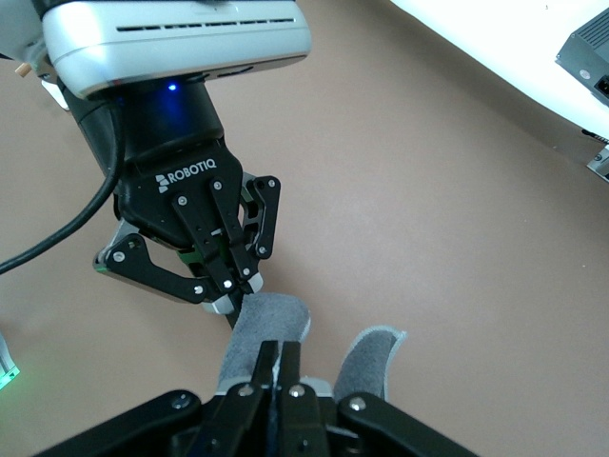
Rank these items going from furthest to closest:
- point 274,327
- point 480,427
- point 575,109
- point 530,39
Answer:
1. point 530,39
2. point 575,109
3. point 480,427
4. point 274,327

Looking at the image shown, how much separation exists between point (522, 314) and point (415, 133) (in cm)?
32.2

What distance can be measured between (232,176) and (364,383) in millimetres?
133

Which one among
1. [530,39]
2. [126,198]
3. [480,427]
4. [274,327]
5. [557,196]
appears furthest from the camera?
[530,39]

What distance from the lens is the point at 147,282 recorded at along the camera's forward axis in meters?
0.204

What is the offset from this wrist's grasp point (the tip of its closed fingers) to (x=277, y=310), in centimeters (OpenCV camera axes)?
(-0.3, -2.1, 1.3)

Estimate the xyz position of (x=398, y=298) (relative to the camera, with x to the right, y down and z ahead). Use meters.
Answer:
(0.136, 0.102, 0.550)

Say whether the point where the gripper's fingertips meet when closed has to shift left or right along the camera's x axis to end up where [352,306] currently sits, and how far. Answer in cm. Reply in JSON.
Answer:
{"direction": "right", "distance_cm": 8.0}

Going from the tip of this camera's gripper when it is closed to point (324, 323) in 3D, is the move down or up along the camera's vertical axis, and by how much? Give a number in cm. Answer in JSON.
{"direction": "down", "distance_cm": 8.2}

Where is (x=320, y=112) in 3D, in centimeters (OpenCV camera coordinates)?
(2.4, -20.9, 65.7)

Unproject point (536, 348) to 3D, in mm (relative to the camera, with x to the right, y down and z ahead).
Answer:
(314, 163, 499)

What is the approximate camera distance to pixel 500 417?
484 mm

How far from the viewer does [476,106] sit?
60.8 centimetres

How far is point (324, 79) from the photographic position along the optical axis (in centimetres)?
67.3

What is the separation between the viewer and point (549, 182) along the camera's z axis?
21.84 inches

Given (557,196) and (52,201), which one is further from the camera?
(52,201)

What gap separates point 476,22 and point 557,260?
17.35 inches

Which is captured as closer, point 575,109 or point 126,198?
point 126,198

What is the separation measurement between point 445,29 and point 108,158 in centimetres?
67.2

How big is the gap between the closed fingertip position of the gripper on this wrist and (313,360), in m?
0.407

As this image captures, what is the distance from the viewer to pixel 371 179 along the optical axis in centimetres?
60.7

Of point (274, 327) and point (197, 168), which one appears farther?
point (197, 168)

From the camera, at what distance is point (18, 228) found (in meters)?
0.705

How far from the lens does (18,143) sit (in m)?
0.763

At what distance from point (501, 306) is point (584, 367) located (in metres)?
0.122

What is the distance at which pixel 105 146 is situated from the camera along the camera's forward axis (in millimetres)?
195

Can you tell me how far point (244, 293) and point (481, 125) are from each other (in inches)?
21.31
